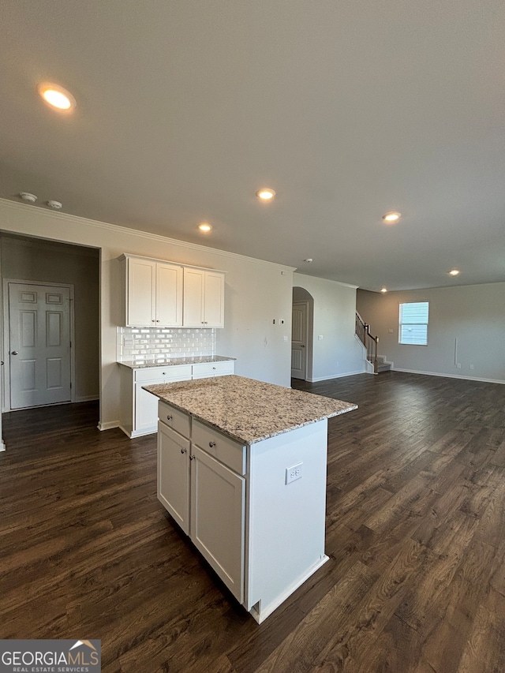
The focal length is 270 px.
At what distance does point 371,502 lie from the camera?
2.29 m

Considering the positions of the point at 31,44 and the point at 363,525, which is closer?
the point at 31,44

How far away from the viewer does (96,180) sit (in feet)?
8.16

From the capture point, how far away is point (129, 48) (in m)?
1.31

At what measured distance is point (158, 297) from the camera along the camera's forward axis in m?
3.85

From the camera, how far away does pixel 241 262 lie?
518cm

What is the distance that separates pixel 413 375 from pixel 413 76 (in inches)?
347

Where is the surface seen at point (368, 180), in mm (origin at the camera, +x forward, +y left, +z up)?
(2404, -1015, 1372)

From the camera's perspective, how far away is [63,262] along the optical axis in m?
4.93

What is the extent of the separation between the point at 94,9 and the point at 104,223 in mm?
2776

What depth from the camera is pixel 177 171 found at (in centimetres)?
233

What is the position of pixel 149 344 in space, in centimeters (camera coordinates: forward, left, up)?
(411, 155, -12)

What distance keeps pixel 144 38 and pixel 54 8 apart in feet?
1.15

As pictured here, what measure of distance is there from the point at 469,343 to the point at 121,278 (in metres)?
9.21

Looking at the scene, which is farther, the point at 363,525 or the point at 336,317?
the point at 336,317

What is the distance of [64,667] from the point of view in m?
1.13

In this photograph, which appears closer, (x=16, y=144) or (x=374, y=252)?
(x=16, y=144)

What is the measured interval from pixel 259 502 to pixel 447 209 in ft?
11.3

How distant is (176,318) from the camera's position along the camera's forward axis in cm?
405

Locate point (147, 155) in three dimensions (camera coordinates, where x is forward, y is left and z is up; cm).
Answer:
(210, 81, 139)

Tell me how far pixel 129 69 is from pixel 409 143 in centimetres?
180

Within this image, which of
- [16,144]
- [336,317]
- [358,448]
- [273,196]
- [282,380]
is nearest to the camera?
[16,144]

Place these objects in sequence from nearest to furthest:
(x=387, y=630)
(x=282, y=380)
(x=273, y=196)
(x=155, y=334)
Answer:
(x=387, y=630)
(x=273, y=196)
(x=155, y=334)
(x=282, y=380)
